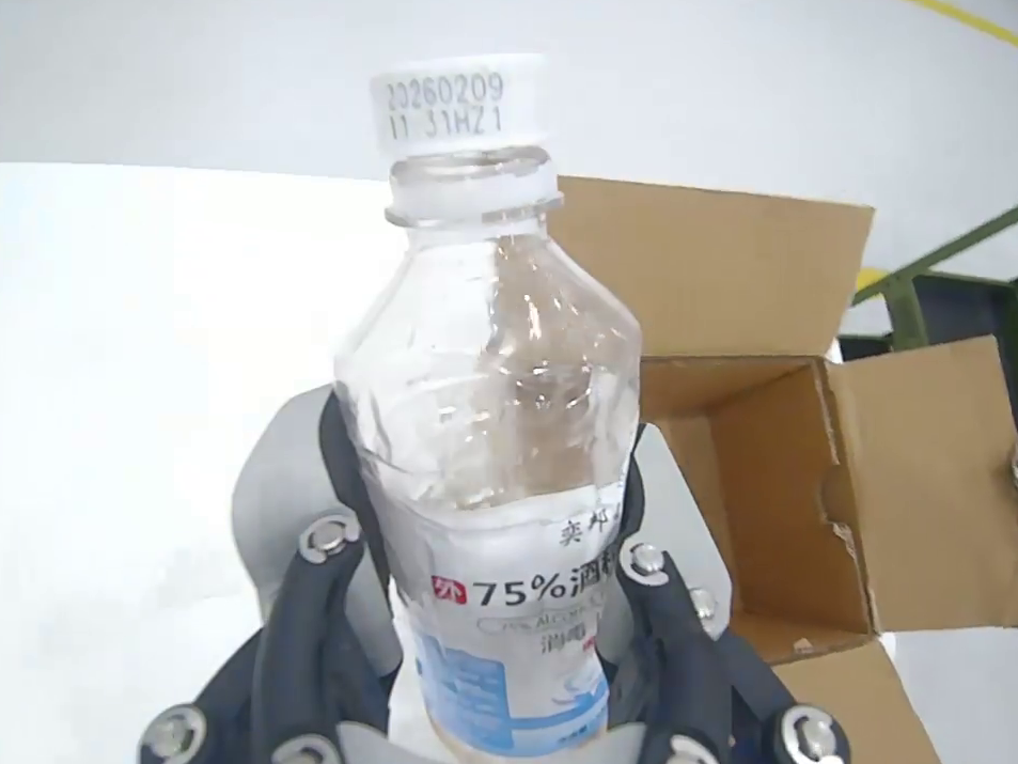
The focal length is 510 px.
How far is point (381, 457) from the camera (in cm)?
10.1
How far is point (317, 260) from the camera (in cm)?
51.2
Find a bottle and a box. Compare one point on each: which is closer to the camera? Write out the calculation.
Bottle: pixel (489, 377), depth: about 9.1 cm
Box: pixel (855, 495), depth: about 39.0 cm
Depths: 9.1 < 39.0
Closer: bottle
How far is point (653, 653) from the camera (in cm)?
8.1
